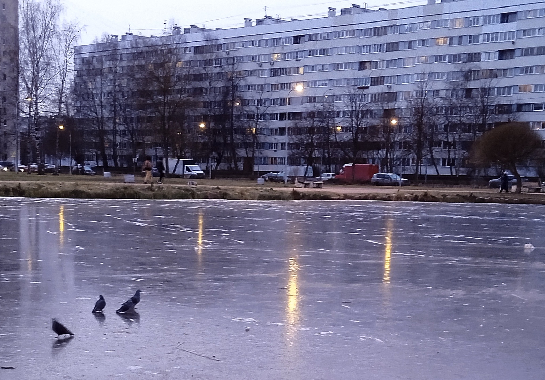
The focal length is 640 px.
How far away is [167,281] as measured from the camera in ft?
31.9

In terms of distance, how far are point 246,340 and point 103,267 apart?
506 cm

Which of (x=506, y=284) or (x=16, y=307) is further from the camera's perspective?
(x=506, y=284)

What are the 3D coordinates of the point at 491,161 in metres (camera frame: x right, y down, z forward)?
(15.83, -2.03, 45.47)

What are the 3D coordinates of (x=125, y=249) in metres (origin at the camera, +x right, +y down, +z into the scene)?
(-3.03, 1.23, 13.30)

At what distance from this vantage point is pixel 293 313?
773 cm

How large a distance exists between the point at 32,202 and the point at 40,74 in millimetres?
35793

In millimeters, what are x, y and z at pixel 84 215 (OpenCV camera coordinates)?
(-6202, 829, 21369)

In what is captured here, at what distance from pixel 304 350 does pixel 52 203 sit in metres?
22.6

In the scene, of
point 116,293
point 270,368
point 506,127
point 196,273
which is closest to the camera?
point 270,368

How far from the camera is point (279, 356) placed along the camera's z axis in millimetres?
5980

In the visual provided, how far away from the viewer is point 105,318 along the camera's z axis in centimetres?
738

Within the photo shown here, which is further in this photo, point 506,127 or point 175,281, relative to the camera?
point 506,127

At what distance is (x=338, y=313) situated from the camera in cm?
776

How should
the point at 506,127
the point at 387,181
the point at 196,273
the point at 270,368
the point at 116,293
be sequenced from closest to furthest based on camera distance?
the point at 270,368 < the point at 116,293 < the point at 196,273 < the point at 506,127 < the point at 387,181

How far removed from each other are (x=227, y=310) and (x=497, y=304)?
361 centimetres

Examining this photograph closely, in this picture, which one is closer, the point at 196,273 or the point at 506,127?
the point at 196,273

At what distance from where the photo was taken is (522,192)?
4993cm

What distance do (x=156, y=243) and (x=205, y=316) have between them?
7.08 meters

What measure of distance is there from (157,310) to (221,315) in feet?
2.67

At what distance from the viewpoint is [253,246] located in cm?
1426

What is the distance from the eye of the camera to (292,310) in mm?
7885

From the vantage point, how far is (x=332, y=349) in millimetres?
6236
